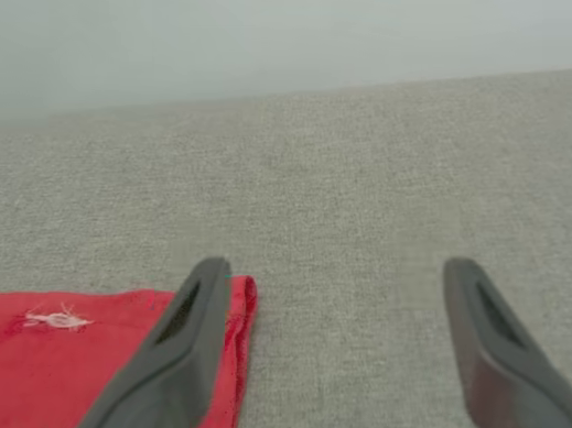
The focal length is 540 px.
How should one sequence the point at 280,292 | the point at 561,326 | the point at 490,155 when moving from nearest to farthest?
1. the point at 561,326
2. the point at 280,292
3. the point at 490,155

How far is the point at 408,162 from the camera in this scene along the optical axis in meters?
0.28

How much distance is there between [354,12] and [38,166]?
1.009ft

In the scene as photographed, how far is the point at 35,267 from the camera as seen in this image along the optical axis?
25.1cm

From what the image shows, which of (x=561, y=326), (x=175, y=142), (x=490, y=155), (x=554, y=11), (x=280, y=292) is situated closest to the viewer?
(x=561, y=326)

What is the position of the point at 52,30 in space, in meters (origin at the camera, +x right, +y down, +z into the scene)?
(-0.212, -0.168, 0.519)

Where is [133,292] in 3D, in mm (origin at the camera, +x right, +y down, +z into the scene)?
(-61, 32, 222)

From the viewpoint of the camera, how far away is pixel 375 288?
8.49 inches

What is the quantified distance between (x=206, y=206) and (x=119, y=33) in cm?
31.6

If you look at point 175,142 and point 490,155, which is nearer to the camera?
point 490,155

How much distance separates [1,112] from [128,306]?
1.458 feet

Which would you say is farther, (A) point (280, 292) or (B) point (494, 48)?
(B) point (494, 48)

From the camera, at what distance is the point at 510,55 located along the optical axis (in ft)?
1.68

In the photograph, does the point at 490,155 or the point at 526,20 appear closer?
the point at 490,155

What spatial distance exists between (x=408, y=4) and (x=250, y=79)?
0.16 m

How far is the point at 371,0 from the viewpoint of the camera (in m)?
0.49

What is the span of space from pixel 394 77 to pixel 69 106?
32.5cm

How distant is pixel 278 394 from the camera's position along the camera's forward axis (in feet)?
0.61

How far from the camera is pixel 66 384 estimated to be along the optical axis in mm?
195

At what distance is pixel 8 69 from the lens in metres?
0.55

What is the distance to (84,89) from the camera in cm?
55.4

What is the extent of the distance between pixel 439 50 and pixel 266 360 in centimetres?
40.8

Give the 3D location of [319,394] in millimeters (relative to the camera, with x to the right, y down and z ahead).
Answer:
(12, 62, 183)
